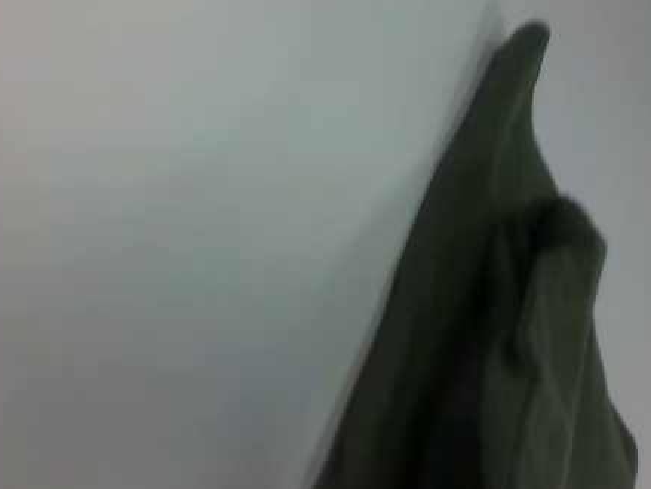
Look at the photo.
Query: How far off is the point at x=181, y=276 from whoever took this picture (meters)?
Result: Its depth is about 0.148 m.
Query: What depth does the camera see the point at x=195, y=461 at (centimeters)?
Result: The depth is 14.8 cm.
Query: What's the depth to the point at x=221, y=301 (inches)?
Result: Around 6.2 in.
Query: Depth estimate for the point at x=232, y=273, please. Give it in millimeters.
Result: That's 161 mm.
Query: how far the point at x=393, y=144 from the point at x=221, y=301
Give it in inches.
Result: I get 3.4 in.
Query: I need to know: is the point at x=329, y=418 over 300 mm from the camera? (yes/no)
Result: No
